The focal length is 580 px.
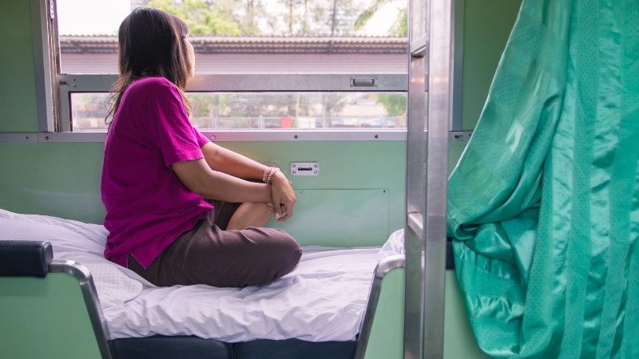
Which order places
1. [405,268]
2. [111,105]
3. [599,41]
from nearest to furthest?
1. [599,41]
2. [405,268]
3. [111,105]

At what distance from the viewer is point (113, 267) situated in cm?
208

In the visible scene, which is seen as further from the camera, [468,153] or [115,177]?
[115,177]

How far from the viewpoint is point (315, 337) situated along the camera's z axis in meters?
1.86

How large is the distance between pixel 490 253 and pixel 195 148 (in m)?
1.14

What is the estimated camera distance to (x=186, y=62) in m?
2.50

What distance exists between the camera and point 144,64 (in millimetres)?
2352

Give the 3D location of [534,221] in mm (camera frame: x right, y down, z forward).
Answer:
(575, 112, 1538)

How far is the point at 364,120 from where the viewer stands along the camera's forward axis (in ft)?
9.90

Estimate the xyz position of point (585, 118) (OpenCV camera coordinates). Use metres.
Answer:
(0.66, -0.15, 1.42)

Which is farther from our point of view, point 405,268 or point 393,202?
point 393,202

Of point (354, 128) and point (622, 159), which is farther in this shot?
point (354, 128)

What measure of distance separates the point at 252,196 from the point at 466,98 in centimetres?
127

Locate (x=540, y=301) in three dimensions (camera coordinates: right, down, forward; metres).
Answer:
(0.55, 0.31, 1.44)

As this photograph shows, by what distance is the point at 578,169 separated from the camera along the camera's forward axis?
1426 mm

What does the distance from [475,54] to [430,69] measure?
5.47 ft

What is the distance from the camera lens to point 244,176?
2637mm

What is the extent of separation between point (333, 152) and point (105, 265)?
1.28m

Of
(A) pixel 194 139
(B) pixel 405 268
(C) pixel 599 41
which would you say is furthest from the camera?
(A) pixel 194 139

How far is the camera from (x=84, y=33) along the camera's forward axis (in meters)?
2.98

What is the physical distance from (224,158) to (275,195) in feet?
1.18

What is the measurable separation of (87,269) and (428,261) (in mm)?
1056

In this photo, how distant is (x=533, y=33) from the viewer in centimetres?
143
